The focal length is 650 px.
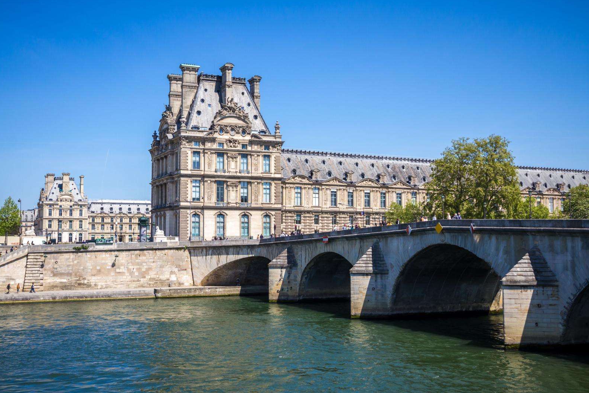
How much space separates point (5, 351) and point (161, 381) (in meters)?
12.6

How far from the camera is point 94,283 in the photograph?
232 ft

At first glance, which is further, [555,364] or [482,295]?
[482,295]

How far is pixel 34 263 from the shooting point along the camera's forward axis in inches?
2705

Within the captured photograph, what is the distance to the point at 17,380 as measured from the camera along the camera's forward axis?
3289cm

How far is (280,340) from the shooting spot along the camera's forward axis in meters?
42.7

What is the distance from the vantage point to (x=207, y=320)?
51.4 m

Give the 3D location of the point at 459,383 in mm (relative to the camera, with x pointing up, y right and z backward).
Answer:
(-9060, 8015, -31418)

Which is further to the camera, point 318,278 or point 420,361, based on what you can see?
point 318,278

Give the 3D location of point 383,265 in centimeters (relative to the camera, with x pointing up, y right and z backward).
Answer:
(-540, 694, -5056)

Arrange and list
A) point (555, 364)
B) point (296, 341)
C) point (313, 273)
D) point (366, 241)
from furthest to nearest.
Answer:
point (313, 273)
point (366, 241)
point (296, 341)
point (555, 364)

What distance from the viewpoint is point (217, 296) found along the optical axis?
70159mm

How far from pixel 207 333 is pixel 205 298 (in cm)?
2305

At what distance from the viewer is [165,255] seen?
7470 cm

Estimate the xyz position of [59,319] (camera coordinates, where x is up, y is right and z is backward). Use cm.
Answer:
(-980, -1878, -5165)

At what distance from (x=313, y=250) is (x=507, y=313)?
89.0 feet

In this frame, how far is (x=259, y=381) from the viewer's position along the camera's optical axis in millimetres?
32306

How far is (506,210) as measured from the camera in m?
75.3

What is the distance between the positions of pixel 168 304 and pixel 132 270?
11.8m

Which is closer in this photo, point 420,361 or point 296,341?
point 420,361

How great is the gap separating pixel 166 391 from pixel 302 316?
77.2ft

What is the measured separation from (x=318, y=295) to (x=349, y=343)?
79.9 ft

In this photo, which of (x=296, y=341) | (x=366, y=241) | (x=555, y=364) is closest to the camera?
(x=555, y=364)
